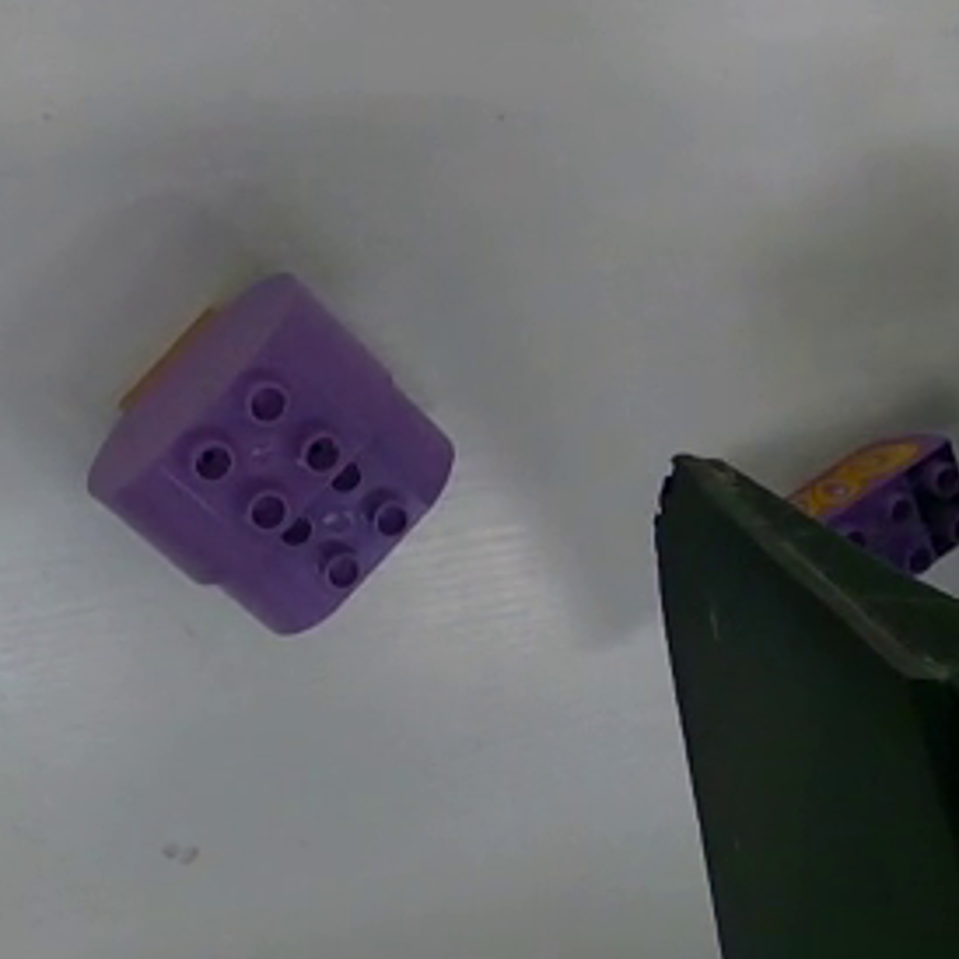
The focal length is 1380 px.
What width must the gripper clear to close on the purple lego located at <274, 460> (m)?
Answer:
~0.066 m
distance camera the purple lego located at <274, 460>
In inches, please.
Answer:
~11.0 in
